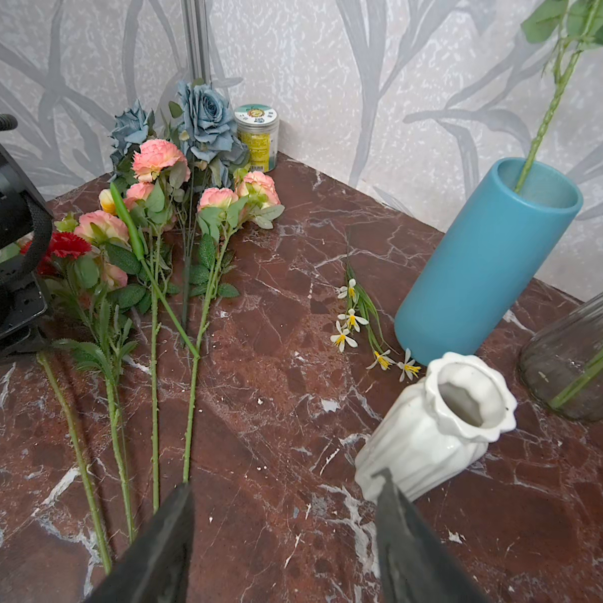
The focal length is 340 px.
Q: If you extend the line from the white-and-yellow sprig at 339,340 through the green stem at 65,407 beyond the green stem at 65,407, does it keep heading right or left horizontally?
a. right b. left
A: b. left
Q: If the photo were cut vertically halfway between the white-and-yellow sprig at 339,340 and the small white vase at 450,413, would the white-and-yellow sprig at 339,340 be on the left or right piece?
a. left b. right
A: a. left
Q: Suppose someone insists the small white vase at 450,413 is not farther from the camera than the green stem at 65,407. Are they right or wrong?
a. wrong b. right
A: b. right
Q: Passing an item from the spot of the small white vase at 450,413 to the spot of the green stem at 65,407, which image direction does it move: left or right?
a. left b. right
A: a. left
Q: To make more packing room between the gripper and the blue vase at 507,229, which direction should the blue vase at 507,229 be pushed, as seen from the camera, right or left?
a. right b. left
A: a. right
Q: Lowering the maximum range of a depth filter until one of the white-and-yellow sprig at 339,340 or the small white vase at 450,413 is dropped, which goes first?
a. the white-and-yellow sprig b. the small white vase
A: a. the white-and-yellow sprig
